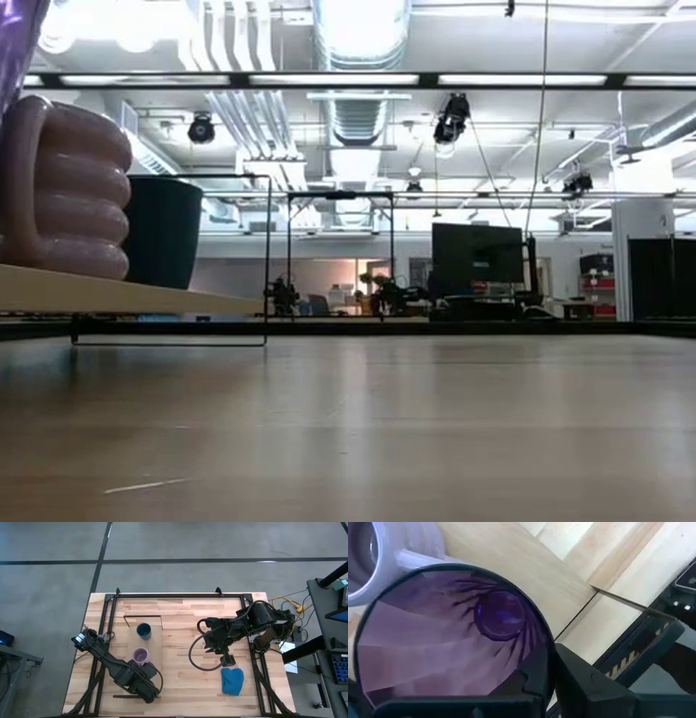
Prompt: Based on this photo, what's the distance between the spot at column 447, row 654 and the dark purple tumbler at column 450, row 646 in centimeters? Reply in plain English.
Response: Roughly 0.6 cm in a straight line.

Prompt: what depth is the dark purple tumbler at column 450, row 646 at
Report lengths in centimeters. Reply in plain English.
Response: Approximately 13.5 cm.

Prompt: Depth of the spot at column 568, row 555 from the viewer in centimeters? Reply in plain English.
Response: Close to 27.6 cm.

